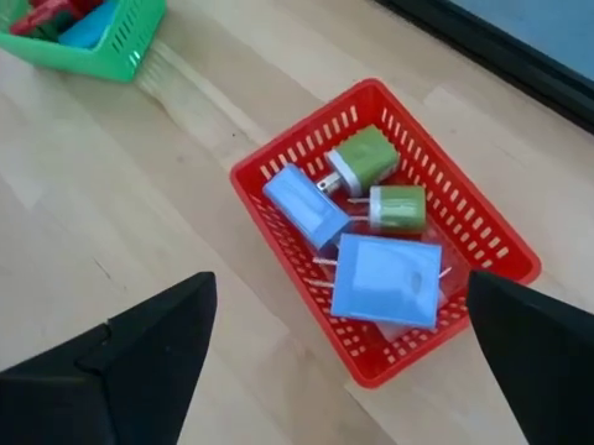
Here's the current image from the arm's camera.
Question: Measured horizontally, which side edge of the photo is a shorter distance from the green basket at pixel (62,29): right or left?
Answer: left

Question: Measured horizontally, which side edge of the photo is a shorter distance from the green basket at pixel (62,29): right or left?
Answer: left

